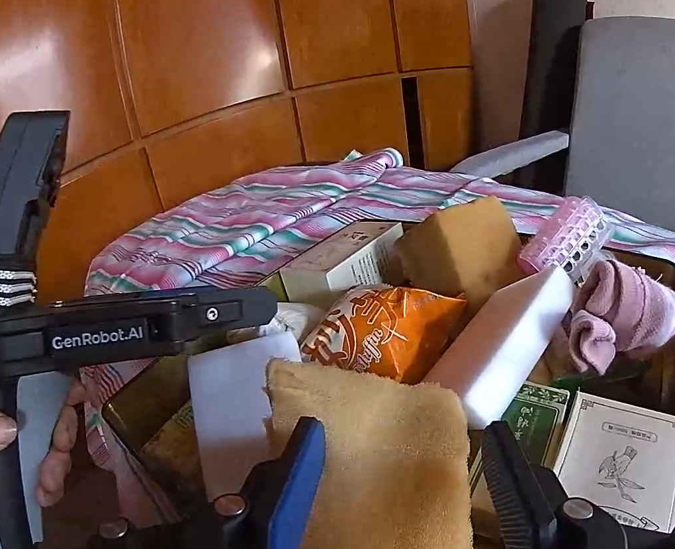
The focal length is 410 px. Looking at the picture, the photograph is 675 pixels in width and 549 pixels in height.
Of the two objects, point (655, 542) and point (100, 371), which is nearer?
point (655, 542)

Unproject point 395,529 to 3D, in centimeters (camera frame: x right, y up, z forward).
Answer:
(1.4, -7.2, 9.8)

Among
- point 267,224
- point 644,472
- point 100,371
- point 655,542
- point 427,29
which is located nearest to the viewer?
point 655,542

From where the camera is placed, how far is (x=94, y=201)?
73.5 centimetres

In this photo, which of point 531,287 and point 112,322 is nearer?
point 112,322

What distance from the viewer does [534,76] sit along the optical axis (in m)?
0.962

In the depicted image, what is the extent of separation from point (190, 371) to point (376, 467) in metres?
0.122

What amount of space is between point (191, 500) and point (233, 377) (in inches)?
2.75

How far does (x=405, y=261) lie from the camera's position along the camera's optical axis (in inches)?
10.70

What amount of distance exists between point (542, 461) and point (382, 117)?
1.142 metres

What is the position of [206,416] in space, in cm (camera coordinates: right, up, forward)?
(-6.5, -6.6, 18.0)

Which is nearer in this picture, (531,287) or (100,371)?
(531,287)

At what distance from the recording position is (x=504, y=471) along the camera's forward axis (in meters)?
0.082

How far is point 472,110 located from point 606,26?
2.138 ft

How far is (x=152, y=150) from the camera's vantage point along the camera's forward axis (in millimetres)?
782

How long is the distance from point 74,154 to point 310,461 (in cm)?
84.5

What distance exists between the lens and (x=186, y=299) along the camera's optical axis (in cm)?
15.8

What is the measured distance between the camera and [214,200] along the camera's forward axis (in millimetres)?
747

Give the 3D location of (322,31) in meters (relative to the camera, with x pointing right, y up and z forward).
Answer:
(-0.062, 0.635, 0.930)

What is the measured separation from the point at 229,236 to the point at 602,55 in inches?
37.04

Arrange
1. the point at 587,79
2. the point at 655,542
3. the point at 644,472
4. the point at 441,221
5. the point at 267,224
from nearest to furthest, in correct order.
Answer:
1. the point at 655,542
2. the point at 644,472
3. the point at 441,221
4. the point at 267,224
5. the point at 587,79

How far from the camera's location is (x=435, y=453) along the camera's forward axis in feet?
0.370

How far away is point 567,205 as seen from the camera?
0.242 metres
